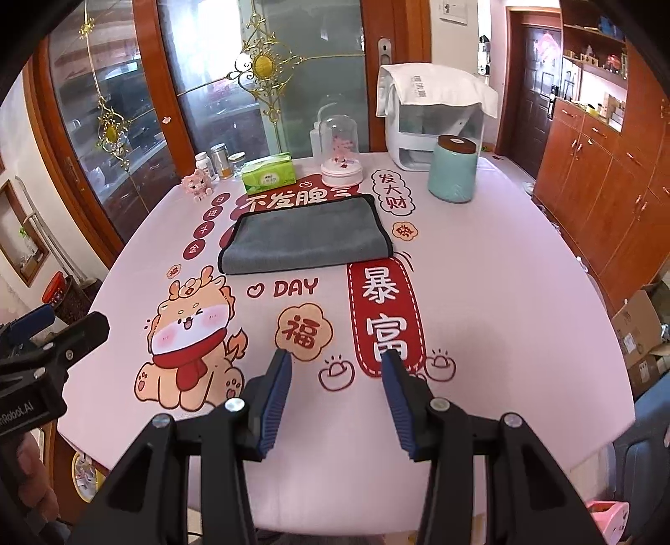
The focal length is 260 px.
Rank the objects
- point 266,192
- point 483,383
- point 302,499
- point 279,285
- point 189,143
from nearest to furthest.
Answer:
1. point 302,499
2. point 483,383
3. point 279,285
4. point 266,192
5. point 189,143

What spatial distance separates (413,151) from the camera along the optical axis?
23.17 inches

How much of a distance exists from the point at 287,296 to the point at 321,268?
7.4cm

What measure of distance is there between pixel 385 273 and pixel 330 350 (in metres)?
0.153

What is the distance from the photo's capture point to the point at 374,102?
0.613m

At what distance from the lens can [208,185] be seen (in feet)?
2.137

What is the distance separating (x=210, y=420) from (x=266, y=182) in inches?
24.59

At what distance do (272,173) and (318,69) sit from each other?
1.207ft

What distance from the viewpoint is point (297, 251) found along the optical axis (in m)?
0.423

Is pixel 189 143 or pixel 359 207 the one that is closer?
pixel 359 207

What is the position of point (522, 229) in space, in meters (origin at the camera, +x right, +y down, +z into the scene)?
(0.420, -0.133, 0.451)

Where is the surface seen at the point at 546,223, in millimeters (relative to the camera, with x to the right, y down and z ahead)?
(523, -162, 461)

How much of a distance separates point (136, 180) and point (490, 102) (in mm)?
1913

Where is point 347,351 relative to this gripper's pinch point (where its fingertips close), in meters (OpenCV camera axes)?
(0.015, 0.045, 0.195)

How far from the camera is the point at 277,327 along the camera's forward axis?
35.6 centimetres

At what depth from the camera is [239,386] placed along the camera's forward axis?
0.988ft

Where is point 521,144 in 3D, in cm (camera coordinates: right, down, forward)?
(225.0, -174.9, 212.0)

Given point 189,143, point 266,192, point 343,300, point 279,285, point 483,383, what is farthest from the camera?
point 189,143

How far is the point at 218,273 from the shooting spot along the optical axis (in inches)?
17.25

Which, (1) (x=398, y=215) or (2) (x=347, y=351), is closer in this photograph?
(2) (x=347, y=351)

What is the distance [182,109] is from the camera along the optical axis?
1.887ft

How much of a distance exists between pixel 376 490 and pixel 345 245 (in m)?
0.360

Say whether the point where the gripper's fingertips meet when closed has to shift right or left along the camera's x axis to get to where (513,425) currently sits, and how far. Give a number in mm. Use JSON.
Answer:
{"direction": "right", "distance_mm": 56}

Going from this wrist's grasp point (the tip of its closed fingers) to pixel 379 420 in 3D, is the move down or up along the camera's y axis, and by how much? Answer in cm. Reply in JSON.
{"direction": "down", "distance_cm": 11.5}

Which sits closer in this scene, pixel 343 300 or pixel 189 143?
pixel 343 300

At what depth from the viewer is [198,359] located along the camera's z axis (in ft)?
1.078

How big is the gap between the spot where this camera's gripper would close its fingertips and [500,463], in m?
0.094
